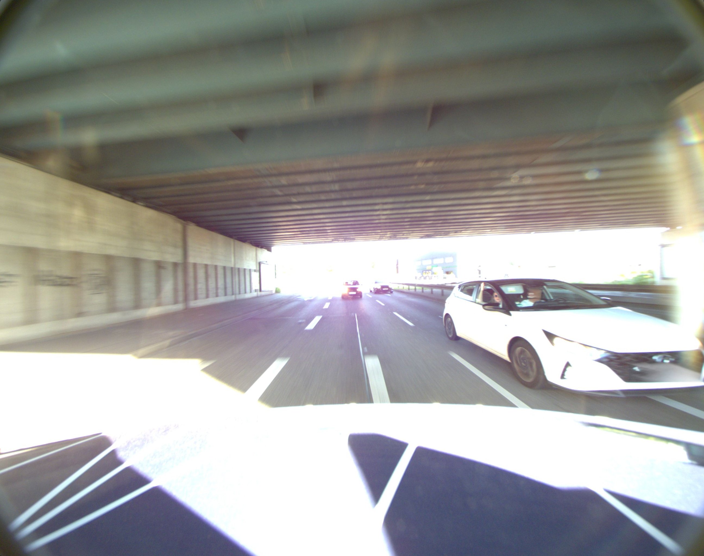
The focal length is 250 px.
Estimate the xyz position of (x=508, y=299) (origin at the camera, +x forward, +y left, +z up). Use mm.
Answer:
(5100, -3207, -393)

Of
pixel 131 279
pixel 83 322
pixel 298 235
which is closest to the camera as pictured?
pixel 83 322

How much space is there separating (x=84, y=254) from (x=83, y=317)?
6.57 feet

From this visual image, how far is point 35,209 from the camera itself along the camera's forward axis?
6618 mm

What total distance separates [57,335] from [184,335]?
132 inches

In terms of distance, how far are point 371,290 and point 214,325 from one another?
55.4 feet

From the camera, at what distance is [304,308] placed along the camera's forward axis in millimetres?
14727

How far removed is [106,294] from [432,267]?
6758cm

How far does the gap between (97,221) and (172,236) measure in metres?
3.44

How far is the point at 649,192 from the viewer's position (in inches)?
435

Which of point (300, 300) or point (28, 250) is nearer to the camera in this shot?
point (28, 250)

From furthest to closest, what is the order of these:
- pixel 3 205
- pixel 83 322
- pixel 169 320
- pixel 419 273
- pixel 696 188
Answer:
pixel 419 273 > pixel 169 320 > pixel 83 322 > pixel 3 205 > pixel 696 188

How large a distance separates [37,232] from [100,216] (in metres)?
1.95

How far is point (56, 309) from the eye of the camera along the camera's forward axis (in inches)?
278

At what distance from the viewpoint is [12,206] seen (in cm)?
618

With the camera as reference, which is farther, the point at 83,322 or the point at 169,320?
the point at 169,320

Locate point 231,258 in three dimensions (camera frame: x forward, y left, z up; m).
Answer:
(17.43, 8.61, 1.55)

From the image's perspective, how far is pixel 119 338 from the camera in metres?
7.21

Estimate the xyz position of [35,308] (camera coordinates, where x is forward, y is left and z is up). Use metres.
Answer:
(6.56, 8.45, -0.73)

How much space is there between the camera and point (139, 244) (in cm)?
987

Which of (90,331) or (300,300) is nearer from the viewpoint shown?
(90,331)

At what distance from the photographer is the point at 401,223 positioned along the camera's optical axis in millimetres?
15927

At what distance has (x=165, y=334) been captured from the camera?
7768 mm
